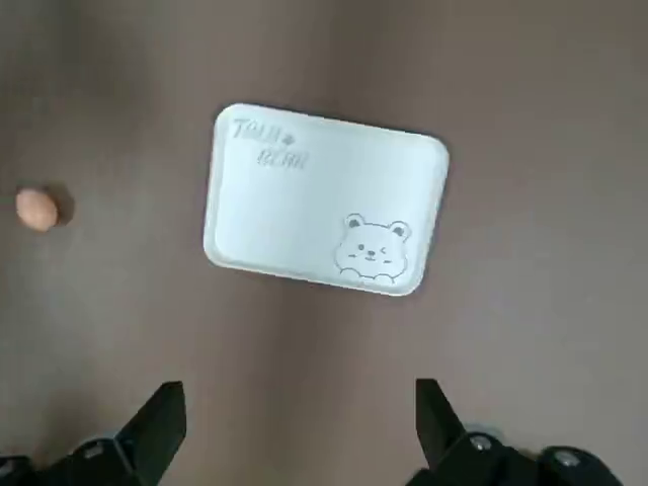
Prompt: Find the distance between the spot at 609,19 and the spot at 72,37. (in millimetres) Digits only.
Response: 674

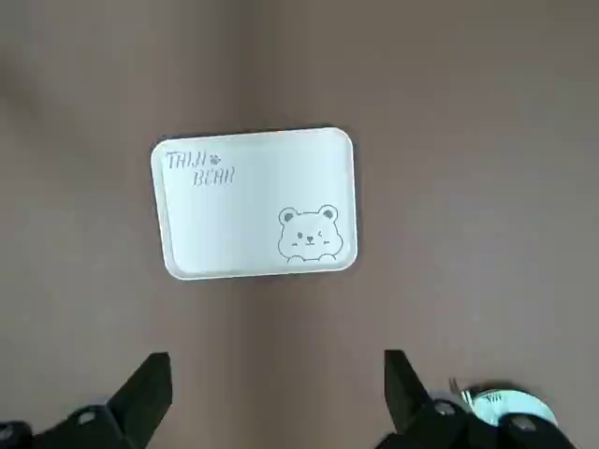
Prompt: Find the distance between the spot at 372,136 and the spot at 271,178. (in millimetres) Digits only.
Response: 166

